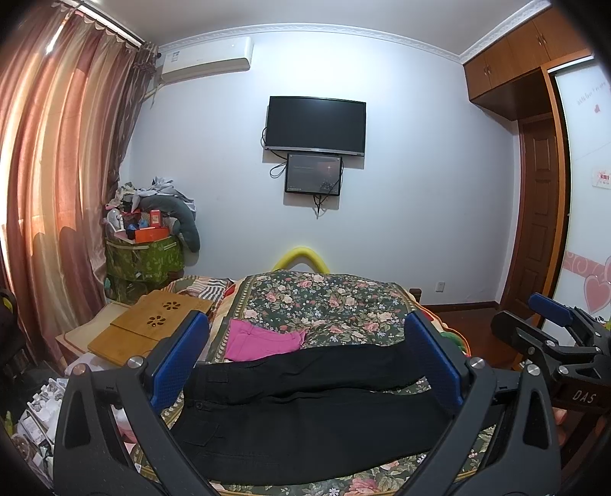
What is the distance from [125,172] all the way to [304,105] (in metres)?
1.70

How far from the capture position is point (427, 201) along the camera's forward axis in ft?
5.61

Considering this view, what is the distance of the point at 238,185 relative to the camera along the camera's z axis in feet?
5.58

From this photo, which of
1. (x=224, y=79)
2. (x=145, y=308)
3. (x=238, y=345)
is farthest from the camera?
(x=224, y=79)

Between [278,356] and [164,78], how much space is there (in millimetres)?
2350

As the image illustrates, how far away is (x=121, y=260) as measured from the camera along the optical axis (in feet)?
4.41

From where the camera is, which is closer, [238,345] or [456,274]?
[238,345]

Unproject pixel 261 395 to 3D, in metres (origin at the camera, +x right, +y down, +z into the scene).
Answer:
(-0.088, 0.289, 0.383)

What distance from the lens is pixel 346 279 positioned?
1107 millimetres

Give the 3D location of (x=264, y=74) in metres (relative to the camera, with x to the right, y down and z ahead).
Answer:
(-0.333, -1.376, 1.495)

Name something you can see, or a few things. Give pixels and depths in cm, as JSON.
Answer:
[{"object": "wooden lap desk", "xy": [152, 324], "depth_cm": 69.4}, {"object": "black pants", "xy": [305, 404], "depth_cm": 35.4}, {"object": "pink garment", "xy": [264, 341], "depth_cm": 68.9}, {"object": "floral bedspread", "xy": [328, 301], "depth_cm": 95.9}]

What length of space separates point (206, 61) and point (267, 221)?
4.837ft

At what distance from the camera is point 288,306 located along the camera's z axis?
0.91 metres

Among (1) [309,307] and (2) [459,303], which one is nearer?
(1) [309,307]

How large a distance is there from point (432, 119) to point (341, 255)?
1.39m

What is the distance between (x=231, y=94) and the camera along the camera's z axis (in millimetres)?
1535

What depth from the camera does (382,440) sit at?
261mm

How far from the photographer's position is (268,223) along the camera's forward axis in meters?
1.76
